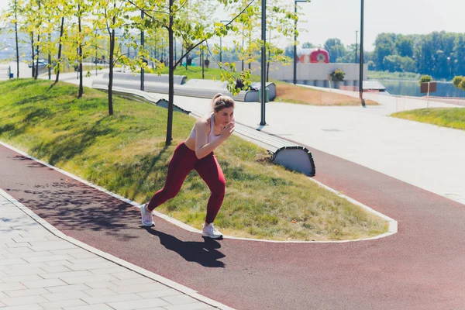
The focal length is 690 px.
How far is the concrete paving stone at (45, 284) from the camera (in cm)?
652.7
